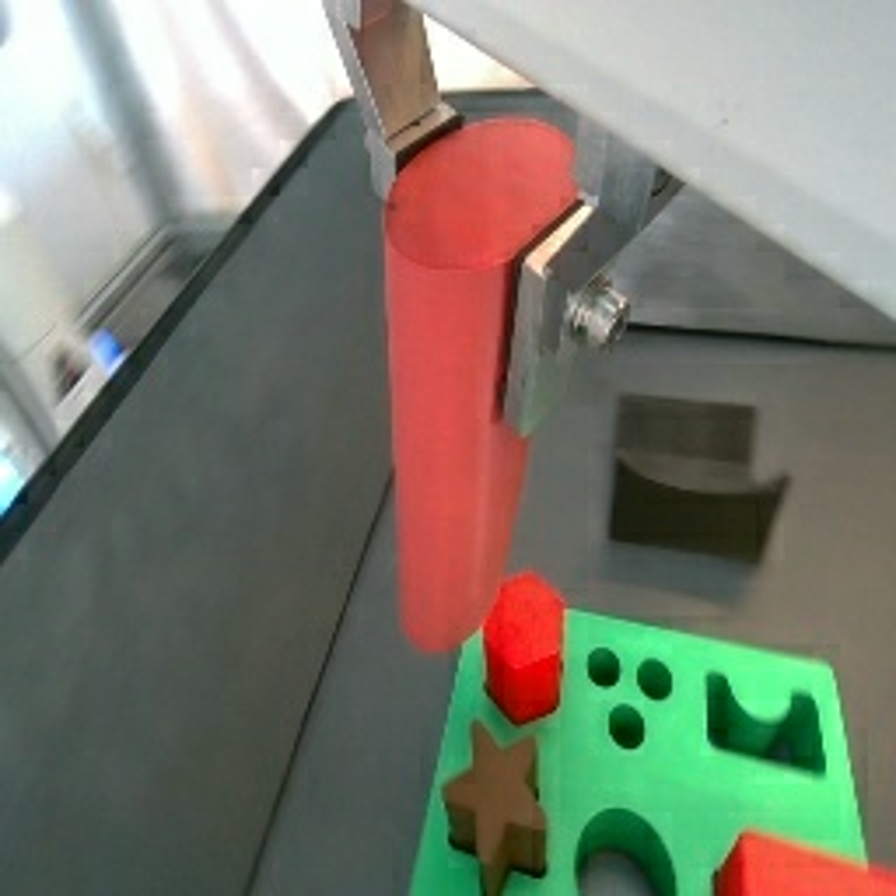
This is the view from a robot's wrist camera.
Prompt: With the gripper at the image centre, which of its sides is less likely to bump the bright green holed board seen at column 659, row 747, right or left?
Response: left

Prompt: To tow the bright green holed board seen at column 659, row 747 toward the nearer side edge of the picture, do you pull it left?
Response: no

